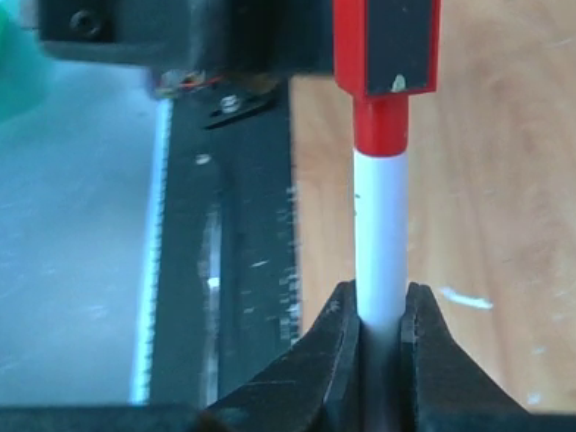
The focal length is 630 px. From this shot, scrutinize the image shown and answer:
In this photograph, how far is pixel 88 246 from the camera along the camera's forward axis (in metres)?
0.559

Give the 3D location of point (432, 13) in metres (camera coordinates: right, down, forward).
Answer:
(0.021, -0.029, 0.088)

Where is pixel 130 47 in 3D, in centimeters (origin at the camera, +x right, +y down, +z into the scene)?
(-3.2, -3.5, 14.0)

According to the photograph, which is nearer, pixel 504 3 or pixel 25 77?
pixel 504 3

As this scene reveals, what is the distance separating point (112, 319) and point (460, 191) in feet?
0.907

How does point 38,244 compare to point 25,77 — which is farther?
point 25,77

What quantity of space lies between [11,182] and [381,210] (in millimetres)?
621

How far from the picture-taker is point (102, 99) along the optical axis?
25.72 inches

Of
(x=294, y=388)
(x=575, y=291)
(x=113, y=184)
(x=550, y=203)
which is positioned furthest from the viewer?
(x=113, y=184)

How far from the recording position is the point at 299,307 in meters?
0.424

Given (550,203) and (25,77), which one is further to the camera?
(25,77)

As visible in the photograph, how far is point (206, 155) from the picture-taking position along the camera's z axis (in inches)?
21.15

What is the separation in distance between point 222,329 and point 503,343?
0.638 feet

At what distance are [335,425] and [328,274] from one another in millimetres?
352

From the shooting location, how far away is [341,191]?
450mm

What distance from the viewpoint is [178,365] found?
450mm

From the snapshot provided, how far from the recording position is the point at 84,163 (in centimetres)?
61.8

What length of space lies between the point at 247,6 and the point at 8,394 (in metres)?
0.440

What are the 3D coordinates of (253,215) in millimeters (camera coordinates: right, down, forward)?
(-23, -1, 482)

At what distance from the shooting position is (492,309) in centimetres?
35.2

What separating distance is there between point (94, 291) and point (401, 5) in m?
0.479

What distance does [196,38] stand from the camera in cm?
10.9

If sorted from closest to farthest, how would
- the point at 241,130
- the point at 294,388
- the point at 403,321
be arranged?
the point at 294,388 → the point at 403,321 → the point at 241,130
